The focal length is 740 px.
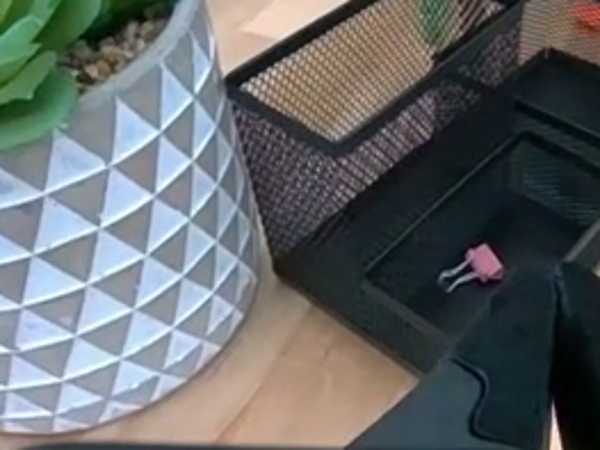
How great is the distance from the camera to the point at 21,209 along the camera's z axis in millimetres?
205

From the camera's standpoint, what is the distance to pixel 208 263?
0.26m

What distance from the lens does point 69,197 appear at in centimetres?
20.9

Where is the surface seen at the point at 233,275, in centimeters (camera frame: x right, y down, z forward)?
(-2.2, 1.7, 27.7)

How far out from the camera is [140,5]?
0.24 meters

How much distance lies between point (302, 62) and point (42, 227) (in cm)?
10.3

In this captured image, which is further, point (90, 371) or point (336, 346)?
point (336, 346)

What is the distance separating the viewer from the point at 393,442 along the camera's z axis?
0.06 m

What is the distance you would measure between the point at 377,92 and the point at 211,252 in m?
0.10

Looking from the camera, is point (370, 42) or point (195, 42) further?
point (370, 42)

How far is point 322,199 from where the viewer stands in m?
0.25

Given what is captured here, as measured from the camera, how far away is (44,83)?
0.627 ft

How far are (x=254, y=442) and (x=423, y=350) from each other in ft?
0.22

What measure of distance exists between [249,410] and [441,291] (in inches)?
3.25

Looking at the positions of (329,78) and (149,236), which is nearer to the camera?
(149,236)

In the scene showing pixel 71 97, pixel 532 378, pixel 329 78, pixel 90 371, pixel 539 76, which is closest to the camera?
pixel 532 378

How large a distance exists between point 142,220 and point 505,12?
0.473 feet

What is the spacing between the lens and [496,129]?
1.000 ft

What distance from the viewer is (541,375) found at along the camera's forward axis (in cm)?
6.9

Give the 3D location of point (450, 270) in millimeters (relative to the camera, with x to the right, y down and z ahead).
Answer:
(61, 19, 294)

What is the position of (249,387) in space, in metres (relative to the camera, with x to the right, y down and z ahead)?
(-0.016, 0.058, 0.282)

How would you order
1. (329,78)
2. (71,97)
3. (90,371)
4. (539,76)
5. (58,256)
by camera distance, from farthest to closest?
(539,76) → (329,78) → (90,371) → (58,256) → (71,97)

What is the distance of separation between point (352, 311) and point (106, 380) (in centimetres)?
8.6
